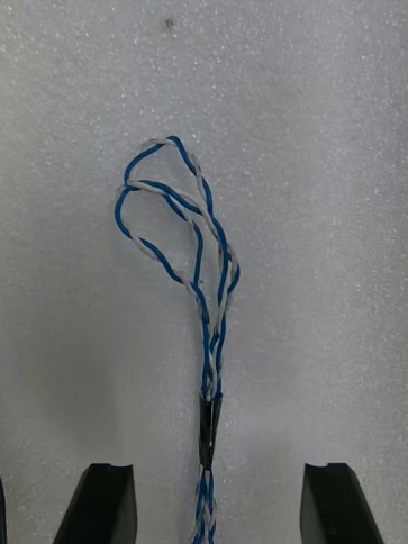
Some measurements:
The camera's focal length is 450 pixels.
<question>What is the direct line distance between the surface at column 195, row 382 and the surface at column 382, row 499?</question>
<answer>~7.8 cm</answer>
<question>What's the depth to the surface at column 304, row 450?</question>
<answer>~12.9 cm</answer>
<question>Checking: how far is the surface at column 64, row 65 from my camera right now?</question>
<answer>~8.9 cm</answer>
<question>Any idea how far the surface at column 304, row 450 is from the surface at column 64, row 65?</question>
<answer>~11.7 cm</answer>
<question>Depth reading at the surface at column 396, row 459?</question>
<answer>~13.6 cm</answer>
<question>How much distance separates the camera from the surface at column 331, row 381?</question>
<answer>~12.3 cm</answer>
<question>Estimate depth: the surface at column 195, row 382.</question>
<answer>~11.6 cm</answer>
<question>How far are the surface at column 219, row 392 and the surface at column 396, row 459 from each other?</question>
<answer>~6.4 cm</answer>
